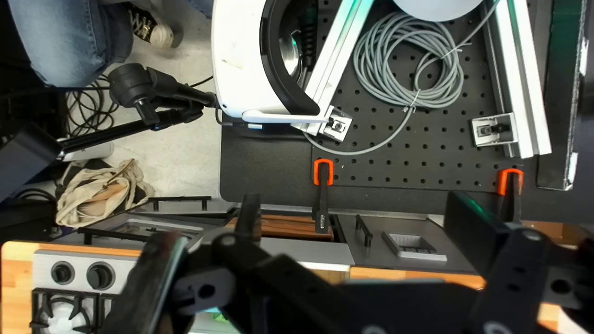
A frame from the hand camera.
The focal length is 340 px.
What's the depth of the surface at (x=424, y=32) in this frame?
Roughly 483 millimeters.
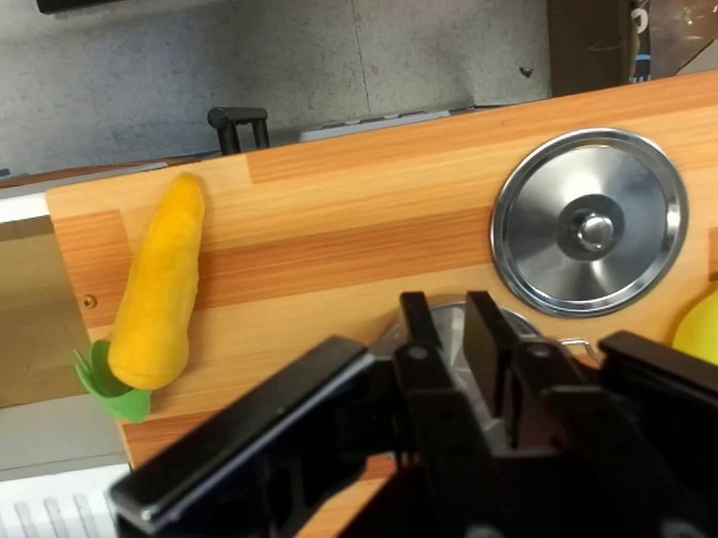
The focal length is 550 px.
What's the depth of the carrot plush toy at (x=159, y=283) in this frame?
Roughly 259 millimeters.
